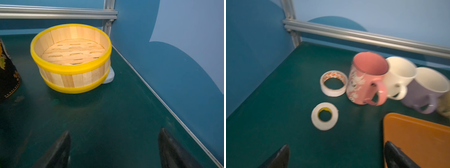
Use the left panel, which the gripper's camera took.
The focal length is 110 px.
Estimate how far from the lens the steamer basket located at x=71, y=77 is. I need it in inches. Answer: 7.4 inches
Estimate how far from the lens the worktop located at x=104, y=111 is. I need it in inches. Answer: 9.1 inches
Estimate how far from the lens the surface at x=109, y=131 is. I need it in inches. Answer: 8.1 inches
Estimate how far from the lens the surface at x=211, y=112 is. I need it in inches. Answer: 8.1 inches
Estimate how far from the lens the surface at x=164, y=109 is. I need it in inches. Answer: 10.5 inches
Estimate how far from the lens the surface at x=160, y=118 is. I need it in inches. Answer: 9.7 inches
